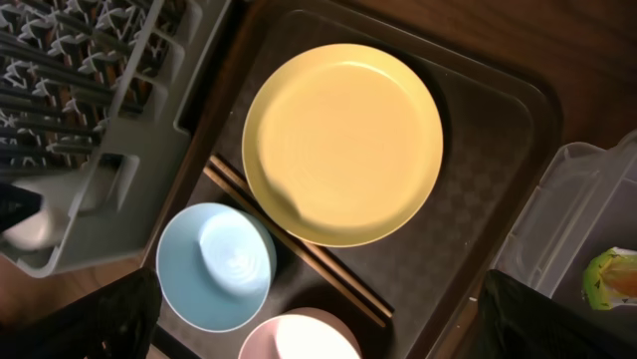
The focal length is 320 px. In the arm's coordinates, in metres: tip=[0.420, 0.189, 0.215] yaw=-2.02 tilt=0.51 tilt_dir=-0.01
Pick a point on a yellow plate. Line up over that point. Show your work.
Yellow plate: pixel (343, 129)
Where the gripper would land: (370, 222)
Gap right in the picture: about -0.026 m
Gap up in the picture: about 0.088 m
Picture right, in the arm's axes = (cos(yaw), sin(yaw)) = (cos(-2.02), sin(-2.02)) = (-0.434, -0.901)
Picture up, in the arm's axes = (-sin(yaw), cos(yaw)) = (0.901, -0.434)
Move = gap right * picture right + gap up * picture up = -0.026 * (-0.434, -0.901) + 0.088 * (0.901, -0.434) = (0.091, -0.015) m
Goal = tip + move = (0.420, 0.189) + (0.091, -0.015) = (0.511, 0.174) m
Distance to move = sqrt(0.091^2 + (-0.015)^2) = 0.092 m
Lined up to begin with (within 0.02 m)? 0.092 >= 0.02, so no
